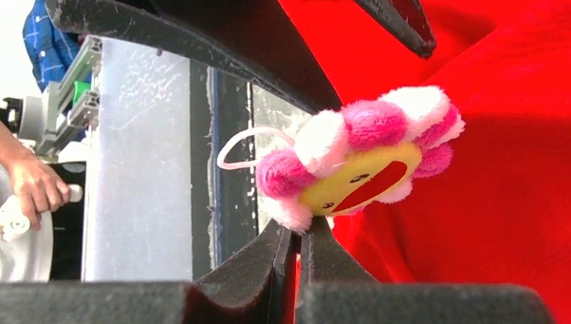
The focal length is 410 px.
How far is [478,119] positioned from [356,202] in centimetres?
11.2

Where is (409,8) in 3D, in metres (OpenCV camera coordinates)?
(0.045, -0.055, 0.144)

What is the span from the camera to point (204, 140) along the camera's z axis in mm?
456

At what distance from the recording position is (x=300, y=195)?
10.5 cm

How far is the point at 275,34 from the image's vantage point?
19.2 cm

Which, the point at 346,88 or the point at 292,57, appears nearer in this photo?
the point at 292,57

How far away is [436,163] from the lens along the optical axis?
121 millimetres

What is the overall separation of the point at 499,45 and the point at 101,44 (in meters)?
0.830

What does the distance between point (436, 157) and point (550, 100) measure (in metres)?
0.100

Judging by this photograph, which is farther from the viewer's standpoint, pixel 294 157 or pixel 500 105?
pixel 500 105

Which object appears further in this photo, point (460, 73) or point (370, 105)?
point (460, 73)

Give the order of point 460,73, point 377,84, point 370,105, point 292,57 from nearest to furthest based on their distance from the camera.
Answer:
point 370,105
point 292,57
point 460,73
point 377,84

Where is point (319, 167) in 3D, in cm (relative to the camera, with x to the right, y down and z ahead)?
(0.8, 0.1, 9.5)

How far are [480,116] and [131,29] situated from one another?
0.164 meters

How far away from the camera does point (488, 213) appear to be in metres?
0.198

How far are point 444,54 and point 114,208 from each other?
1.934ft

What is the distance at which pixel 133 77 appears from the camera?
67.3 centimetres

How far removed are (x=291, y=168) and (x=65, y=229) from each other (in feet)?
3.218

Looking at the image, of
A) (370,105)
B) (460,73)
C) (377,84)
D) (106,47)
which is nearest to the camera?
(370,105)

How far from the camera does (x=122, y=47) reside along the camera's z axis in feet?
2.440

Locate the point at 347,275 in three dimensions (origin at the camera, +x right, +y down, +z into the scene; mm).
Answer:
(13, 23, 82)

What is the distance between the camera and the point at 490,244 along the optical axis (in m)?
0.196

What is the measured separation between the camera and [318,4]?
0.326 metres
